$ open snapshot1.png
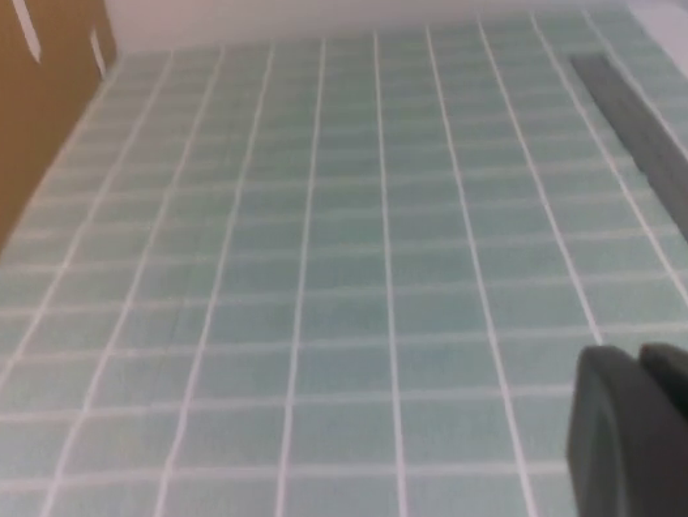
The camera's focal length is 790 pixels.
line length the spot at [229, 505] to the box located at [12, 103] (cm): 35.8
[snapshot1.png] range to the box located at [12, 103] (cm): 54.4
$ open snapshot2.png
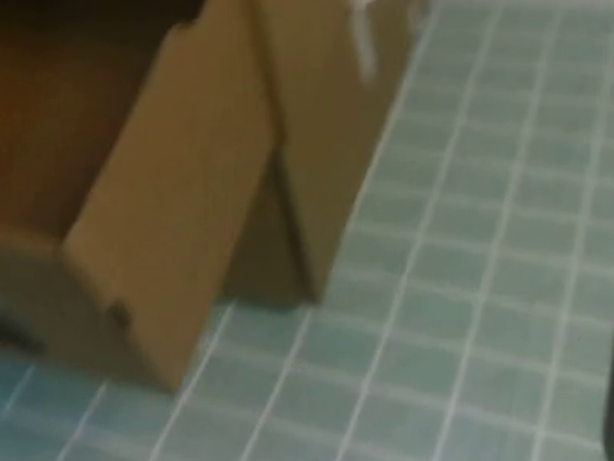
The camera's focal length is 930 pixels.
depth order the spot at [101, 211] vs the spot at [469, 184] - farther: spot at [469, 184]
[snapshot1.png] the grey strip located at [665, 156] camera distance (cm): 51.4
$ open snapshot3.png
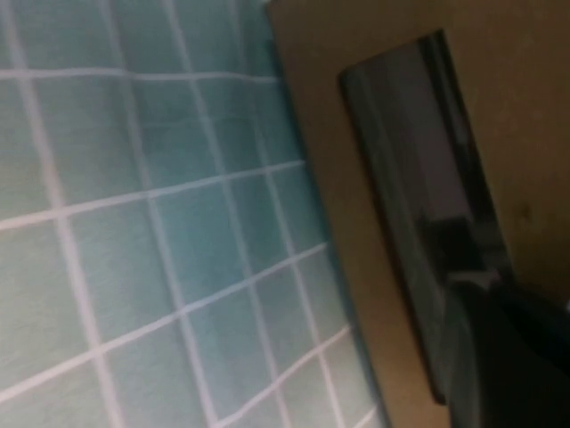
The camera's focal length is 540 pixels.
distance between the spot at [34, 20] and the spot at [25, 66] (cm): 2.1
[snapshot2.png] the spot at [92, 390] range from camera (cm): 54.6
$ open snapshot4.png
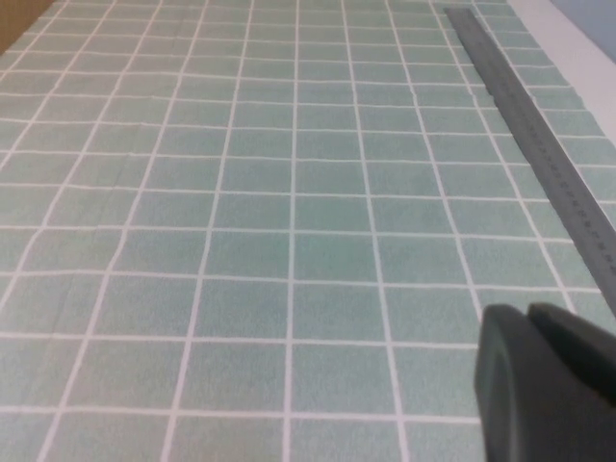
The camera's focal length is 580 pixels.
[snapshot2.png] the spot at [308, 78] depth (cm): 50.8
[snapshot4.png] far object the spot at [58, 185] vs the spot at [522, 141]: spot at [522, 141]
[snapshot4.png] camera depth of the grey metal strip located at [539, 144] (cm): 42.4
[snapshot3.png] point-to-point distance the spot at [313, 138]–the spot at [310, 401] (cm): 13.9
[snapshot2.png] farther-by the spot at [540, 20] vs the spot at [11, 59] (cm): 20.4
